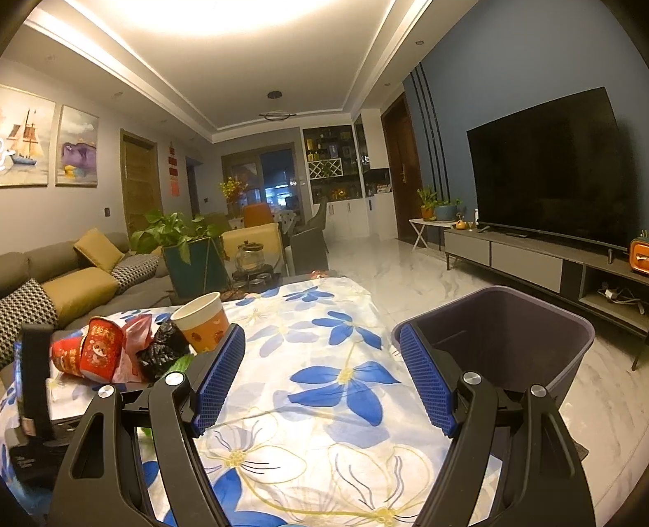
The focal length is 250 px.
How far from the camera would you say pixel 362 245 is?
408.7cm

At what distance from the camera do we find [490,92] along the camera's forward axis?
1.380 meters

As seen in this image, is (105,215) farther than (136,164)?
No

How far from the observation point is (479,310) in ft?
1.204

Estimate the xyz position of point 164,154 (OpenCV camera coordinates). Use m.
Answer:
(-2.421, -1.661, 3.044)

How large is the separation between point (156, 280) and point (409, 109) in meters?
3.533

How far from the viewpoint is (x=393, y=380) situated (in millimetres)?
212

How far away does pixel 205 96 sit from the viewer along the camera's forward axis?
9.014 ft

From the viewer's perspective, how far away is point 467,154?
2.026 meters

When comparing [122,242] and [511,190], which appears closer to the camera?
[511,190]

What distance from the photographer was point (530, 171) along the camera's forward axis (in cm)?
118.5

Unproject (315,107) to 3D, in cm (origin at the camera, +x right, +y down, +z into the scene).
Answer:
(-15.7, -283.8, 402.8)

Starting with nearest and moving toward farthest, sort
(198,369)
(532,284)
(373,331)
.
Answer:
1. (198,369)
2. (373,331)
3. (532,284)

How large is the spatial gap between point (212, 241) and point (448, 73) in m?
2.692

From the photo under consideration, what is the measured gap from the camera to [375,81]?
2807 millimetres

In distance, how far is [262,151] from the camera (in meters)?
4.595

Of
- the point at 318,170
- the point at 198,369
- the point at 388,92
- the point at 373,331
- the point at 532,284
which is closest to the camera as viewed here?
the point at 198,369

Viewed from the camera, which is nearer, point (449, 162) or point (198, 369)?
point (198, 369)

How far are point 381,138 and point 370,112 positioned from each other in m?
0.533

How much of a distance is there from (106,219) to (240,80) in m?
2.357

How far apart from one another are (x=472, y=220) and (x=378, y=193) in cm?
235.4

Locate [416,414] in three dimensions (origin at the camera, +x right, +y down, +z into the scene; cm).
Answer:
(7.5, 12.2, 17.1)

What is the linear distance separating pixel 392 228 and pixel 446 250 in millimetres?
2330
